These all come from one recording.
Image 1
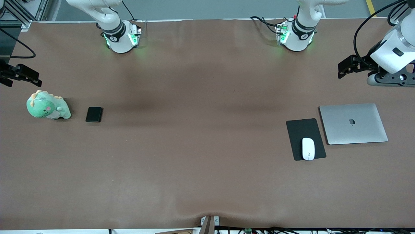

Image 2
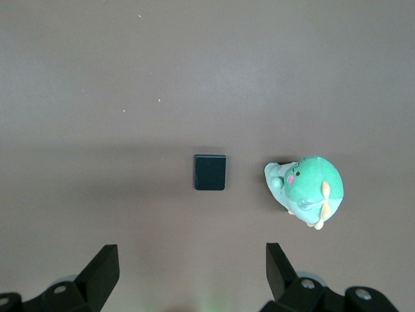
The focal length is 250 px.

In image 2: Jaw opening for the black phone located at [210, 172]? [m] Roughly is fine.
Approximately 0.07 m.
